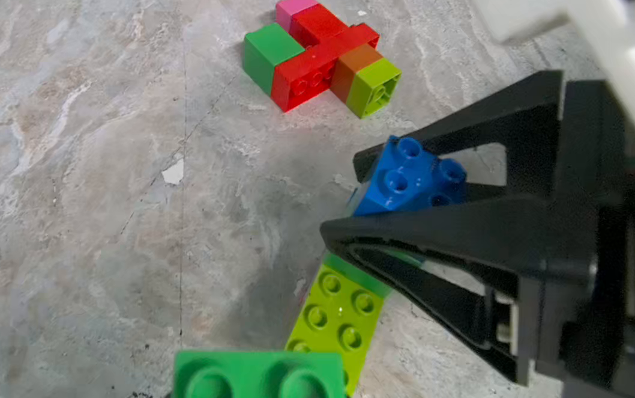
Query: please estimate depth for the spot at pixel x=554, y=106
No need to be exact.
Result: 14 centimeters.
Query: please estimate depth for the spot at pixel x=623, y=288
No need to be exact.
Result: 11 centimeters.
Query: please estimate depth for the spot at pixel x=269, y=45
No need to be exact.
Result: 31 centimeters.
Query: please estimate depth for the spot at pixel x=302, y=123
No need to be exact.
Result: 32 centimeters.
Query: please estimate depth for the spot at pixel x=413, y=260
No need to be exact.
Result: 17 centimeters.
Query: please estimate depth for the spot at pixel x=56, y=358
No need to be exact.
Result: 20 centimeters.
